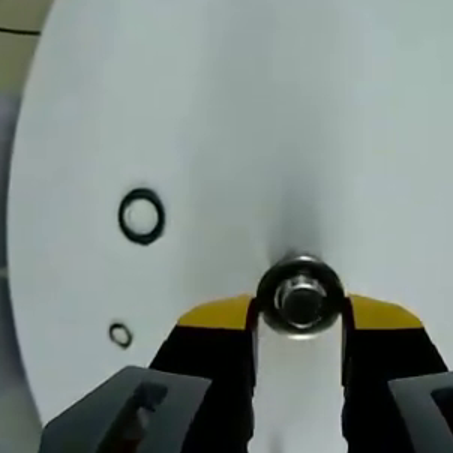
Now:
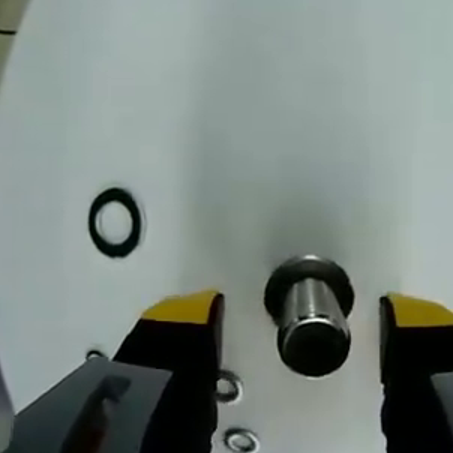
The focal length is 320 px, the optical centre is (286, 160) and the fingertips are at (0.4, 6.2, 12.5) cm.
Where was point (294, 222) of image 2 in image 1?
[291, 223]
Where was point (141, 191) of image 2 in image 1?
[164, 190]
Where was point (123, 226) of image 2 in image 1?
[149, 219]
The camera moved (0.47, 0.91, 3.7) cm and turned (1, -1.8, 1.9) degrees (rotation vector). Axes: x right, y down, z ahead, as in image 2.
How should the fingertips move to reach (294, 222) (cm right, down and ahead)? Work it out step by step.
Same point in image 1: (291, 223)
Lens distortion: small
Corrected for the turn = (291, 223) rotated by (-1, 1.8, -1.9) degrees = (303, 229)
Parallax in x = 303 - 294 = 9 px, too small to triangulate
Depth by eye ≈ 13.7 cm
Right of the camera = (x - centre x) · depth / focal length = (294 - 286) · 13.7 / 320 = 0.3 cm
Down from the camera = (y - centre y) · depth / focal length = (222 - 160) · 13.7 / 320 = 2.7 cm
From the fingertips = (right, down, depth) - fingertips = (0.3, 2.7, 13.7) - (0.4, 6.2, 12.5) = (-0.1, -3.5, 1.2) cm
If I closed now, would that point be between the fingertips? no
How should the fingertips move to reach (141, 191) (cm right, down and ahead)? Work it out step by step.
Same point in image 1: (164, 190)
Lens distortion: too large to triangulate
Depth by eye ≈ 14.3 cm
Right of the camera ≈ -7.0 cm
Down from the camera ≈ 1.5 cm
From the fingertips = (right, down, depth) - fingertips = (-7.0, 1.5, 14.3) - (0.4, 6.2, 12.5) = (-7.4, -4.7, 1.8) cm
If I closed now, would that point be between the fingertips? no
